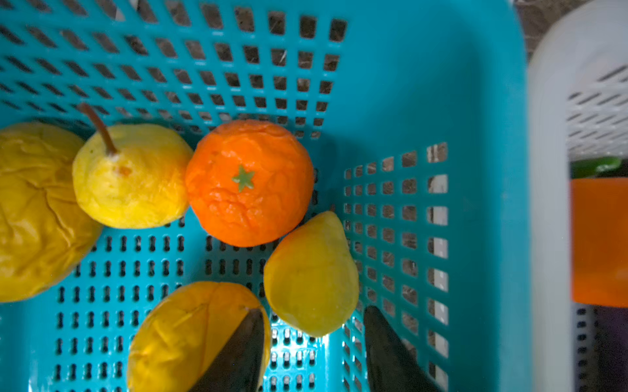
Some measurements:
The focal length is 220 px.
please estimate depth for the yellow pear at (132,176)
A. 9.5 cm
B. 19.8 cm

A

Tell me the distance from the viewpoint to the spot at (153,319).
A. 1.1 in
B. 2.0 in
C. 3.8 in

C

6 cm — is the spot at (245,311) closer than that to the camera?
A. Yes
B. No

B

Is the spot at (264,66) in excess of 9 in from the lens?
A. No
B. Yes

A

